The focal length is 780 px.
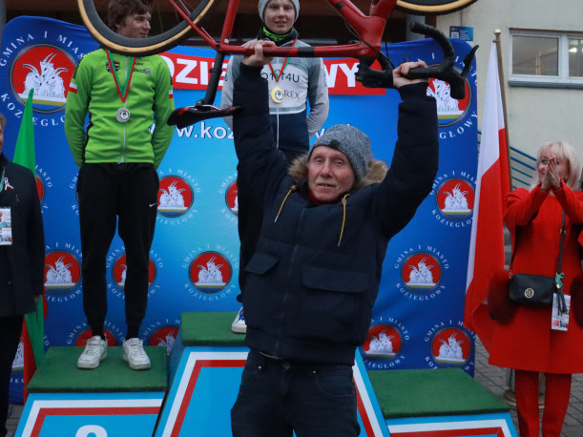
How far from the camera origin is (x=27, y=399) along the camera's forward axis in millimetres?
3928

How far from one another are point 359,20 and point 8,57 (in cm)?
323

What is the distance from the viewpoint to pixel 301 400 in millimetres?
2732

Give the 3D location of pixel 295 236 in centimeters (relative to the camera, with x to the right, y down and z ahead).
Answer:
(1, 6, 281)

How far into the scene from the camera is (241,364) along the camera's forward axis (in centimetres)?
415

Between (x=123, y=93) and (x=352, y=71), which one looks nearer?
(x=123, y=93)

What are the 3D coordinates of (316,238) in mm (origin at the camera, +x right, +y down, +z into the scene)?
(89, 70, 2777)

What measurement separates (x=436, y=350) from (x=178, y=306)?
1969mm

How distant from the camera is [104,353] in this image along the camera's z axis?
467cm

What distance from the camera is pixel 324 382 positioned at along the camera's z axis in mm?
2727

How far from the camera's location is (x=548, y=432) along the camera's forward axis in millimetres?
4389

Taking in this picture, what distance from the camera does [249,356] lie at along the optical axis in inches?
114

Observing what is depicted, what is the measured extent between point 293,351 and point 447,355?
3428mm

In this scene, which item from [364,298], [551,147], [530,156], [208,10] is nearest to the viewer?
[364,298]

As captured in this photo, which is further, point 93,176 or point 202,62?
point 202,62

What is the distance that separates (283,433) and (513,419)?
2.99m

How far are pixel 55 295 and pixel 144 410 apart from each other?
5.73 feet

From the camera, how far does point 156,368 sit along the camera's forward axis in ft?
14.8

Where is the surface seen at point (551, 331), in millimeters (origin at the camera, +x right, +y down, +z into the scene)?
(1460, 634, 4346)

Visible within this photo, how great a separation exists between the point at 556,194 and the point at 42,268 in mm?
2836

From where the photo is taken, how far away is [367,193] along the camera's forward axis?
2858 mm

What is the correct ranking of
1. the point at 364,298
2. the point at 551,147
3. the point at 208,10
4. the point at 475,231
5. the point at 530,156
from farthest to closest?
the point at 530,156 → the point at 475,231 → the point at 551,147 → the point at 208,10 → the point at 364,298

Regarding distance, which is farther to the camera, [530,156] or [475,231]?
[530,156]
